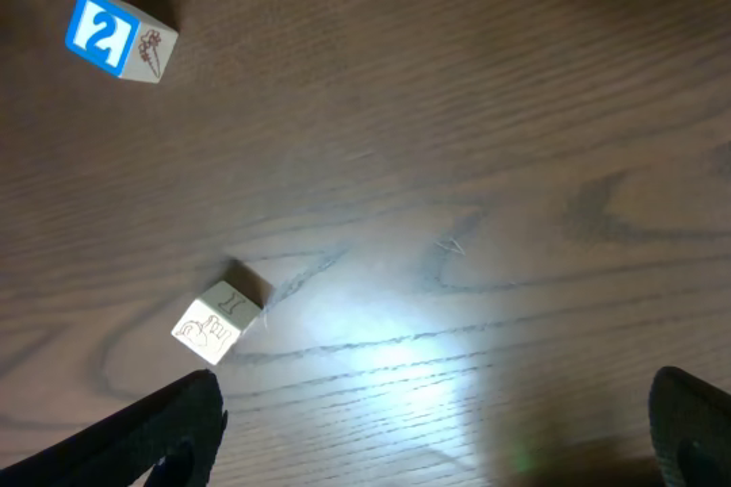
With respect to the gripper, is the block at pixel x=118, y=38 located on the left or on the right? left
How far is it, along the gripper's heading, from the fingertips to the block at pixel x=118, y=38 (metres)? about 0.153 metres
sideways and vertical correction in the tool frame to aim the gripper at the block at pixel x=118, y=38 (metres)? left: 0.147 metres / up: 0.073 metres
